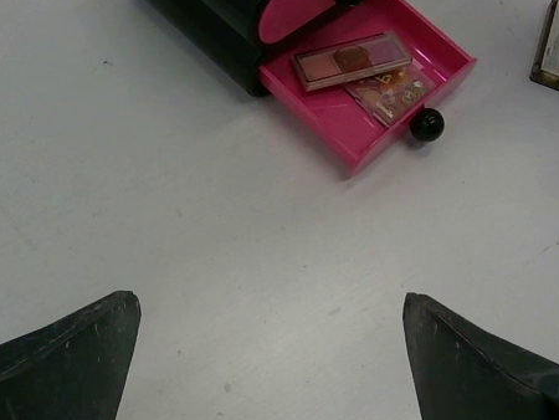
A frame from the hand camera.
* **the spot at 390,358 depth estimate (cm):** 37.0
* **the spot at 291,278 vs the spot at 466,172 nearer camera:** spot at 291,278
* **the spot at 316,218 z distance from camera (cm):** 42.3
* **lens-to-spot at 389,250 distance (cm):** 41.4
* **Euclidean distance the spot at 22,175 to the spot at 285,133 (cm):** 23.2
